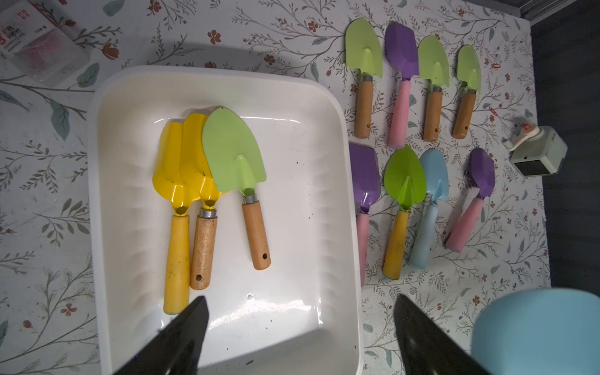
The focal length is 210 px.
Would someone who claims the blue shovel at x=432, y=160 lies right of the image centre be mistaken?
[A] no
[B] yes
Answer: A
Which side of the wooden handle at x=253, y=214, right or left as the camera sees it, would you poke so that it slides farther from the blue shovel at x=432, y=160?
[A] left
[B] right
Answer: B
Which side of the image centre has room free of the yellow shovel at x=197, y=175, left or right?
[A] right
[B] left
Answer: A
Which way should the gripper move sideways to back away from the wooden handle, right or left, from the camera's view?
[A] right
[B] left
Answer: A
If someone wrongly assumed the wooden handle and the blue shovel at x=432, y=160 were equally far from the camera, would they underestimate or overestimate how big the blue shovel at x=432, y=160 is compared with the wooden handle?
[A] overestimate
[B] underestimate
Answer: B
